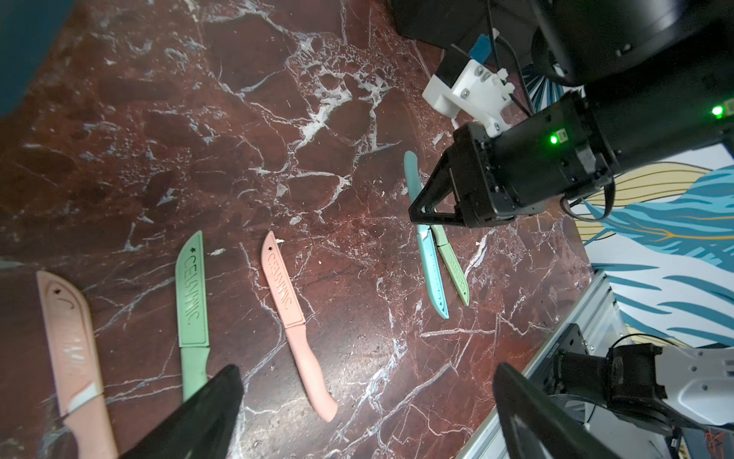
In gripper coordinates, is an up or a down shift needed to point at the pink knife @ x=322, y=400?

Down.

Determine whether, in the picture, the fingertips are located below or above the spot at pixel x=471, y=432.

Above.

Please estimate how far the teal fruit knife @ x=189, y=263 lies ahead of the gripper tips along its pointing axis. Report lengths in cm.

Approx. 11.1 cm.

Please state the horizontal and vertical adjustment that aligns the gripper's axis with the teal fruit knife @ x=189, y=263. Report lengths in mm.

142 mm left, 29 mm down.

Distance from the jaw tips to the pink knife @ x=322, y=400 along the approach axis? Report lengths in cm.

Approx. 7.9 cm.

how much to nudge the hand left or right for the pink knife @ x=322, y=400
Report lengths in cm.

4.0 cm left.

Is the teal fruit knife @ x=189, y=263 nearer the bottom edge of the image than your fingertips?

No.

